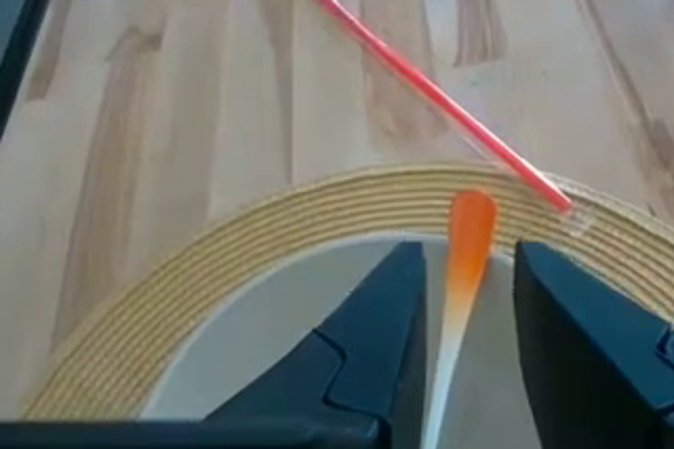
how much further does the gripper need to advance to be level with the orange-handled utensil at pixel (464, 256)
12.4 cm

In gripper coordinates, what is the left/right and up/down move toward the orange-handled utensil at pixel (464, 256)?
0.6 cm to the right, then 6.3 cm down

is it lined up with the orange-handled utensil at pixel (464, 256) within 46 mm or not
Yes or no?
No

